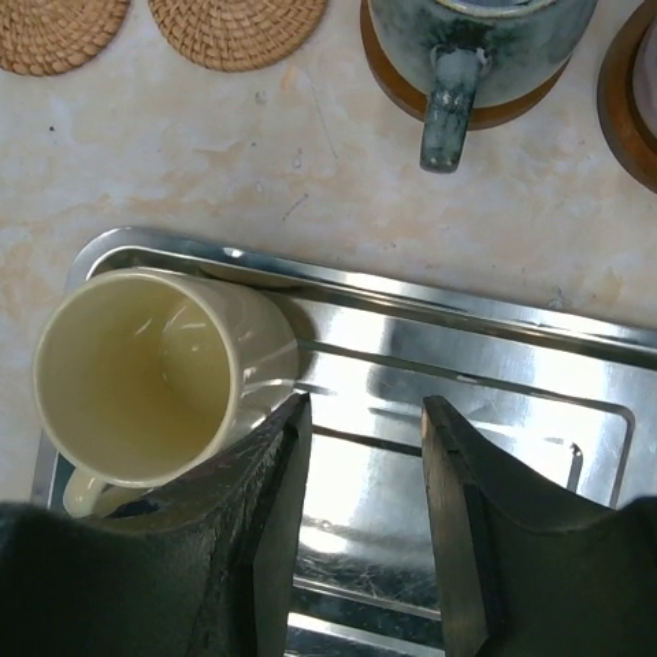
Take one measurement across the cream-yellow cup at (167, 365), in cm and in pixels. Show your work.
Physical size ≈ 11.2 cm
Edges: (42, 416), (284, 318)
Apparent size = √((284 − 42)² + (416 − 318)²) = 261 px
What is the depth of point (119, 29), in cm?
28.6
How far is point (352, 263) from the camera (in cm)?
28.3
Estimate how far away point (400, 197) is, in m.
0.280
